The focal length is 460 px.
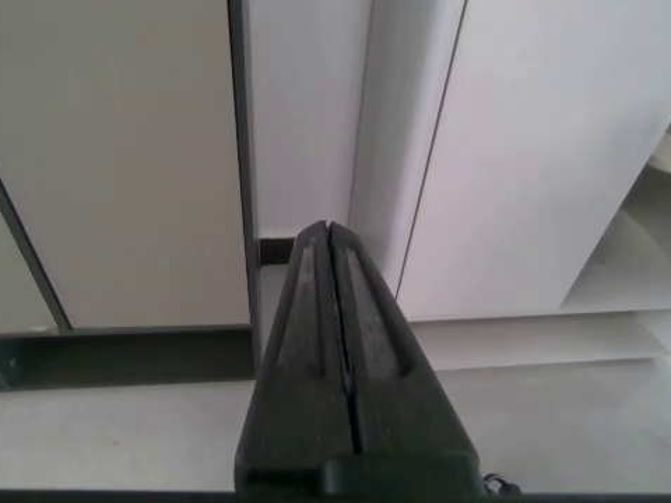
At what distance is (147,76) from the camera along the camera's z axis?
1.247 feet

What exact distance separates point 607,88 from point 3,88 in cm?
55.0

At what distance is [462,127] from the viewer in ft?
1.512

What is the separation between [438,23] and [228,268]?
1.113 ft

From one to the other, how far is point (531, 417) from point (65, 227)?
0.703 m

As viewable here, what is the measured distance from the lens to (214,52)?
377 millimetres

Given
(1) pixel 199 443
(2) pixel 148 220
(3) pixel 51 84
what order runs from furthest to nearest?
1. (1) pixel 199 443
2. (2) pixel 148 220
3. (3) pixel 51 84

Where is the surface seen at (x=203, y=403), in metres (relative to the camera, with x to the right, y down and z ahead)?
(-0.203, 0.233, 0.679)

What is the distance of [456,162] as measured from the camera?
1.601 ft

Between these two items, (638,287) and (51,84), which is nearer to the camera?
(51,84)

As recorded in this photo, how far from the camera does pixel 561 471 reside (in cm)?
66.5

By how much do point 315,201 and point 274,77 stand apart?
0.238m

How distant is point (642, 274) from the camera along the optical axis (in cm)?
75.3

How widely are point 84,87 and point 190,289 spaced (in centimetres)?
26.7

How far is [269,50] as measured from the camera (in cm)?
64.9

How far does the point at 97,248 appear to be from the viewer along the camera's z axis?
1.620 feet

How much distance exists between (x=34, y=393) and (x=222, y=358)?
0.297 meters

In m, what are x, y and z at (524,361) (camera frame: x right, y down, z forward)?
(0.305, 0.179, 0.767)

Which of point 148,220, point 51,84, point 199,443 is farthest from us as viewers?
point 199,443

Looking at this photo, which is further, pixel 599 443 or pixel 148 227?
pixel 599 443

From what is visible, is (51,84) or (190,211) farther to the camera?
(190,211)

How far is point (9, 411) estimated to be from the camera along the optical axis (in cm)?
63.4

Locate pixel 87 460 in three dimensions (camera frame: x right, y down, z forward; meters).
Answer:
(-0.346, 0.292, 0.597)
